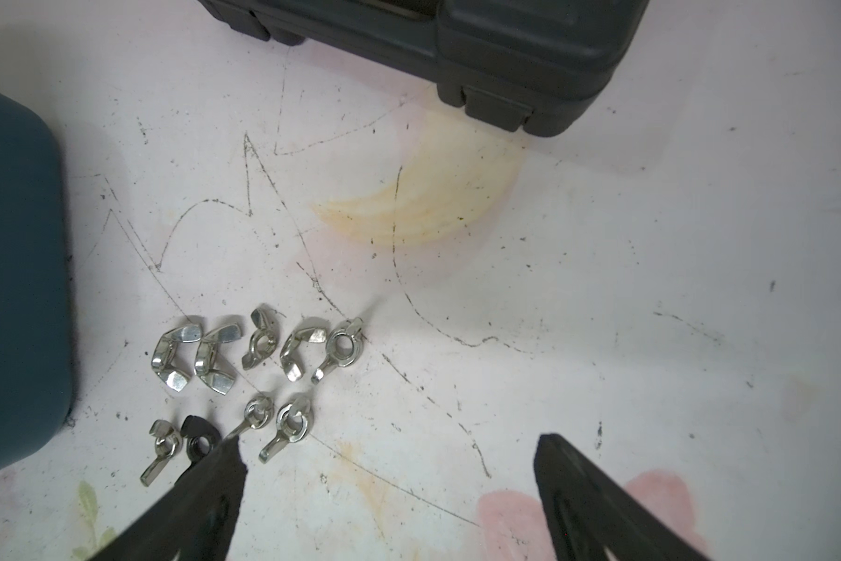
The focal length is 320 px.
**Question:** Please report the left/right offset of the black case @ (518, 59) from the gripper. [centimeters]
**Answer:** right by 4.9

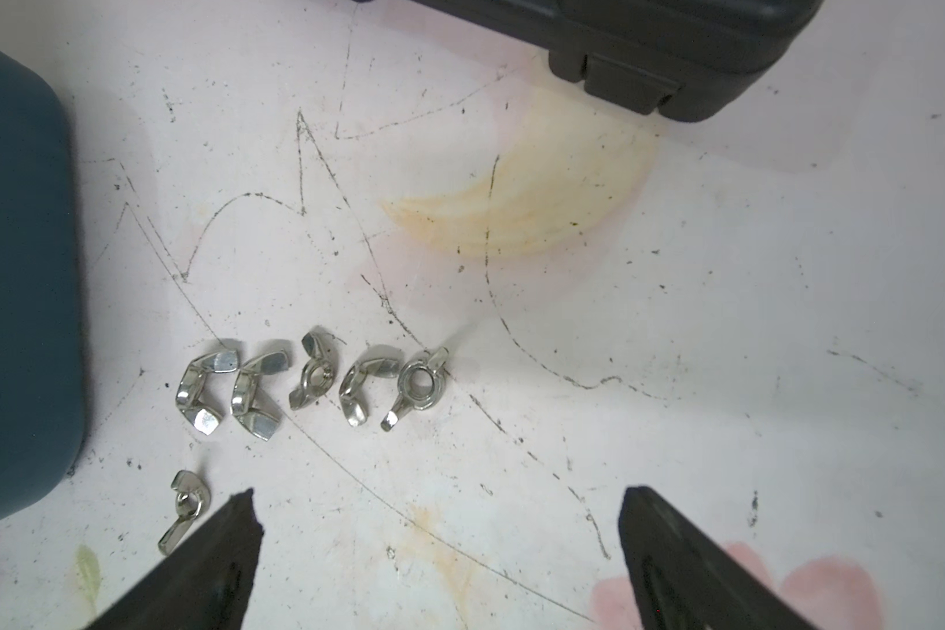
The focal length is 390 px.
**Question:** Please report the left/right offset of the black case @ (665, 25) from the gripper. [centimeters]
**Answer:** right by 6.8

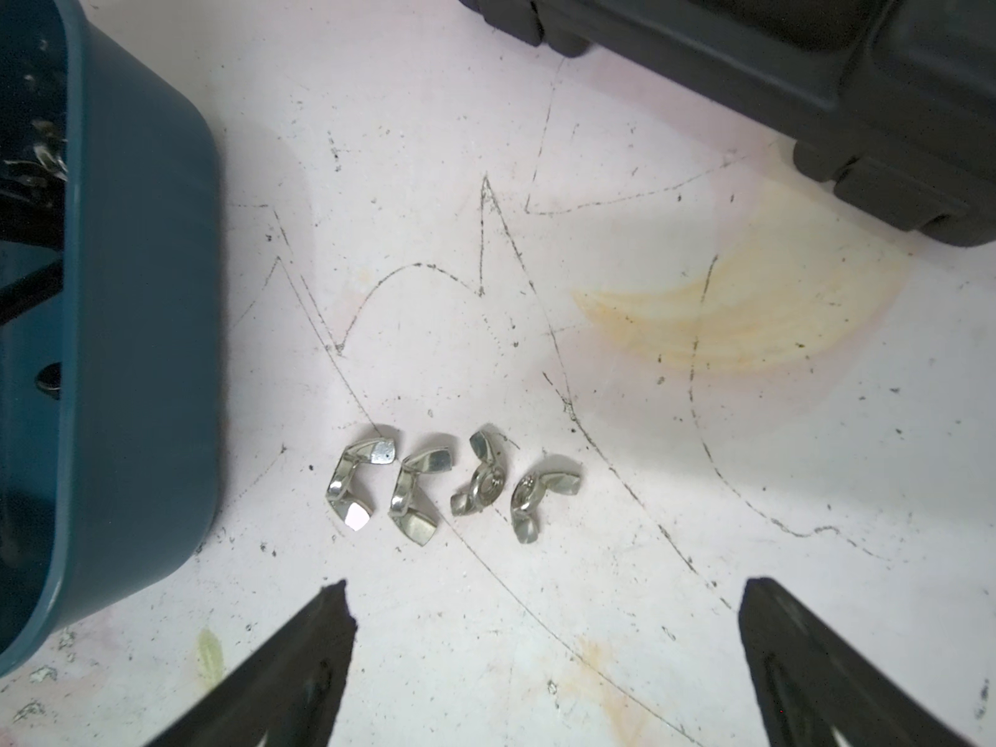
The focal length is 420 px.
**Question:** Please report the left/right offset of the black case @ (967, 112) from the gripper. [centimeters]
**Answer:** right by 10.3

